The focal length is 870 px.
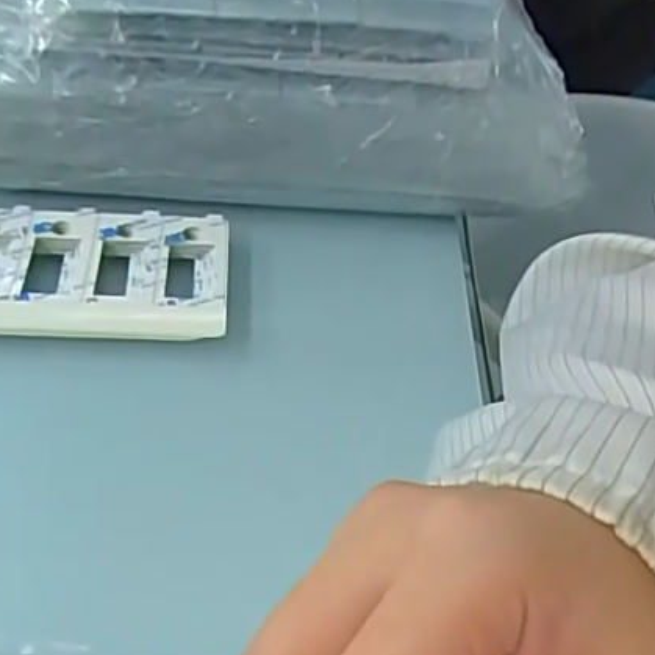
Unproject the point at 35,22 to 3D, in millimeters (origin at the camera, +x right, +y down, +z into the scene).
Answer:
(-122, -127, 365)

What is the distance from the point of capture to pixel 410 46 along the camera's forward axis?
38.3cm

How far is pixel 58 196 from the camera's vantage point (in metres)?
0.41

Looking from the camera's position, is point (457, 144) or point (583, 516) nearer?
point (583, 516)

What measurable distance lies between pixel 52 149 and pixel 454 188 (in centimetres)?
18.4

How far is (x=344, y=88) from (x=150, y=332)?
13.7cm

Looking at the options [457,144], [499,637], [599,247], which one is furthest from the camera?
[457,144]

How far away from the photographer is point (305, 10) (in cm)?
37.5

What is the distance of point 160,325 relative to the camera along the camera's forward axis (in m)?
0.35

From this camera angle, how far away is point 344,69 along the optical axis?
1.260 ft

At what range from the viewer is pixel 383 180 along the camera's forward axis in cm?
41.0

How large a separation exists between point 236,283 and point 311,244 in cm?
4.1

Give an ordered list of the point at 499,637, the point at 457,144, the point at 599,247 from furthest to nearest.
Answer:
the point at 457,144 → the point at 599,247 → the point at 499,637

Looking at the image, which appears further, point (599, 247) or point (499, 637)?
point (599, 247)

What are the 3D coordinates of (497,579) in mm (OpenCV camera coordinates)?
(30, 45, 155)

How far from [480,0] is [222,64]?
11.9 centimetres

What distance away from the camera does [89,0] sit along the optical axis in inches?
14.31

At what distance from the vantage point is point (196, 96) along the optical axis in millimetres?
380

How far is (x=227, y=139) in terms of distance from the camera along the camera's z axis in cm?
39.3

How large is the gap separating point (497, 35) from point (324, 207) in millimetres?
107

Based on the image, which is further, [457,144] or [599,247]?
[457,144]

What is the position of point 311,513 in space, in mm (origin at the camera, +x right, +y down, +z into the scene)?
(-9, 102, 474)

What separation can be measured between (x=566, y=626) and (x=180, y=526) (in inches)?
12.51
